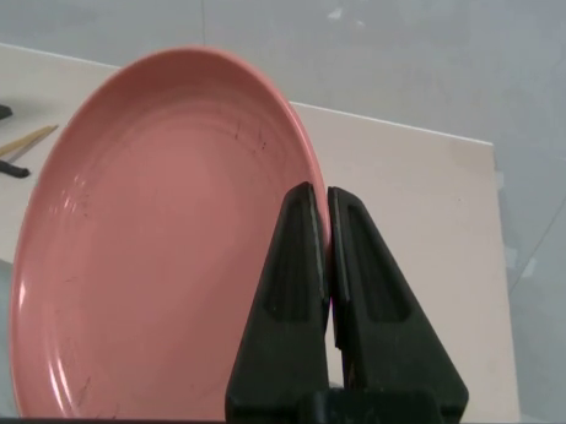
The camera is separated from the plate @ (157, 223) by 17.3 centimeters.
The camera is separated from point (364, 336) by 7.5 centimeters.
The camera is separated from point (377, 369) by 6.9 centimeters.
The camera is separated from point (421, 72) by 72.7 centimeters.
